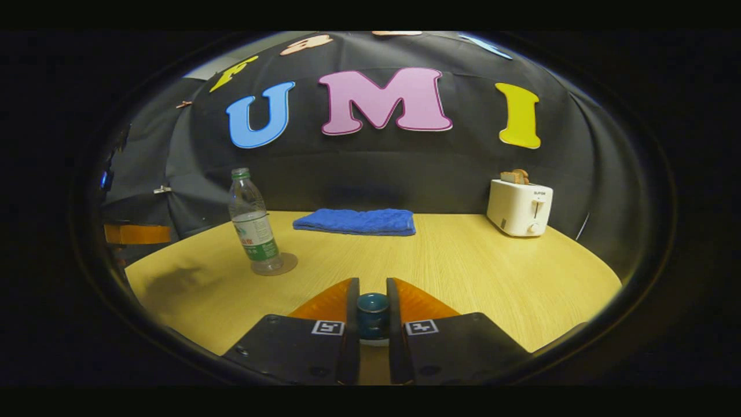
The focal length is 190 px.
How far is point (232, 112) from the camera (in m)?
0.454
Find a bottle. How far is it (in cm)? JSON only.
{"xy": [248, 212], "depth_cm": 24.2}
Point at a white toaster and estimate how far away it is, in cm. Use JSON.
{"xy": [518, 210], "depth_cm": 35.4}
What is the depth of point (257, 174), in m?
0.604
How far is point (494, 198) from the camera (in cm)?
49.7
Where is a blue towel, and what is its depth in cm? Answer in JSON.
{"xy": [389, 222], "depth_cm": 49.7}
